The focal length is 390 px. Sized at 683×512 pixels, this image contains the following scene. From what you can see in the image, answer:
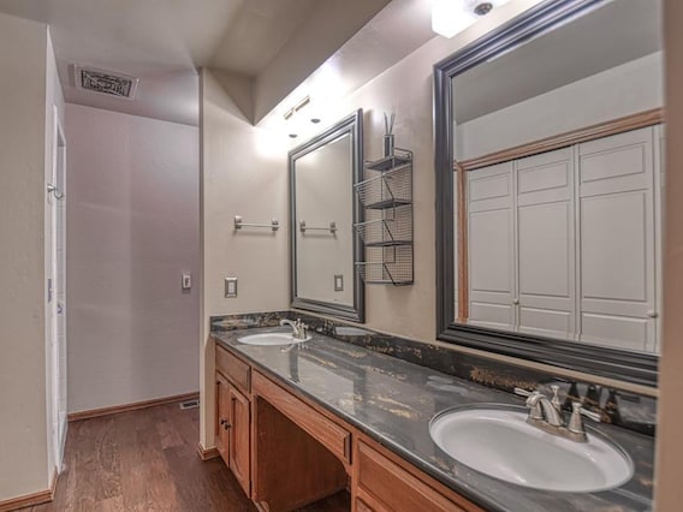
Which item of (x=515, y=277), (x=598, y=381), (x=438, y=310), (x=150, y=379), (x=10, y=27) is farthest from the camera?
(x=150, y=379)

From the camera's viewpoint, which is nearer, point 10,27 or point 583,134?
point 583,134

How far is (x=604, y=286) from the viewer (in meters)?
1.09

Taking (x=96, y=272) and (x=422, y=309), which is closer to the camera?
(x=422, y=309)

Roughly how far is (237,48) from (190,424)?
259 cm

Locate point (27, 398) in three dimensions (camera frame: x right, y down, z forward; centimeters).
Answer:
(-157, 71, 187)

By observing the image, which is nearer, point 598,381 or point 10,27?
point 598,381

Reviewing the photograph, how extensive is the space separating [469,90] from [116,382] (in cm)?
323

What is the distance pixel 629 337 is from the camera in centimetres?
103

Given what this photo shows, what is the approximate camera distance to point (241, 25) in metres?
1.99

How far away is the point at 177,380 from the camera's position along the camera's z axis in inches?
131

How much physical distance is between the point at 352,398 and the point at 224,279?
1472 millimetres

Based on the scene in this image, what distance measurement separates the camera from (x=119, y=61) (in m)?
2.30

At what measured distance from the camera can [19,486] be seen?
6.08 ft

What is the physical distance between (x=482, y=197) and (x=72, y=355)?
3.10 metres

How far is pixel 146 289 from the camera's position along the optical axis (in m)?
3.18

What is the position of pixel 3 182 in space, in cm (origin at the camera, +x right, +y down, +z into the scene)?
(-165, -36, 183)

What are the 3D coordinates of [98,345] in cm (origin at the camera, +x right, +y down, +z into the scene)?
(-192, 71, 298)

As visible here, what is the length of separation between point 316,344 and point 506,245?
1.13 metres

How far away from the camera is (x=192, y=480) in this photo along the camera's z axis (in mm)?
2129

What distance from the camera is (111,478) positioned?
2.13 meters

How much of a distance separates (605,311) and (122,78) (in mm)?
2913

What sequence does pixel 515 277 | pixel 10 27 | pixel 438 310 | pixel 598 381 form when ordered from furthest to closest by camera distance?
pixel 10 27, pixel 438 310, pixel 515 277, pixel 598 381
